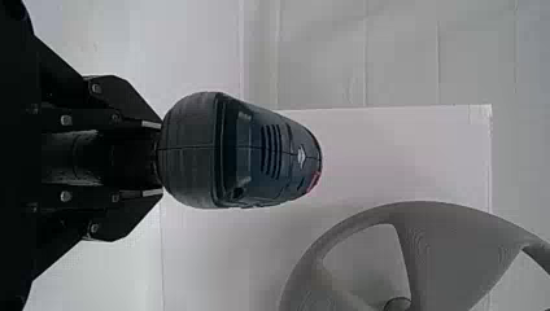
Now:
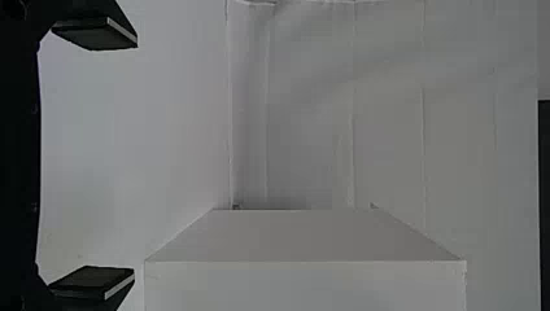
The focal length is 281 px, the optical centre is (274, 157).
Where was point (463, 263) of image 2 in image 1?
[489, 107]
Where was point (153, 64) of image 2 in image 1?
out of view
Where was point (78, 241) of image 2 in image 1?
[91, 33]
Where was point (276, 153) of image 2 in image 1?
[287, 94]
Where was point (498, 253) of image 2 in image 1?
[517, 195]
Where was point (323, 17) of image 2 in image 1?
out of view
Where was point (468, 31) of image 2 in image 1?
out of view
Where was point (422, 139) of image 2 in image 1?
[437, 78]
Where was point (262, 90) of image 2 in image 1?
[273, 30]
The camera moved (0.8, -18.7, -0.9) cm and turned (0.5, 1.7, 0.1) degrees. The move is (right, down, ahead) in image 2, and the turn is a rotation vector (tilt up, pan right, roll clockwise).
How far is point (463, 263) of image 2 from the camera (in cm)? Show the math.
Same point in image 1: (489, 107)
Lens distortion: small
Without the rotation = (489, 107) rotated by (-0.5, -1.7, -0.1) degrees = (476, 110)
Parallax in y = 110 - 263 = -153 px
Pixels from centre = 110 - 157 = -47 px
Depth = (focal length * move down - pixels from centre * move ahead) / parallax = (281 * (-18.7) - (-47) * (-0.9)) / (-153) = (-5254.7 - 42.3) / (-153) = -5297 / (-153) = 34.6 cm
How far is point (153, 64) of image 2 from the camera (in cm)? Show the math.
Same point in image 1: out of view, so can't triangulate
Depth by eye ≈ 41.2 cm
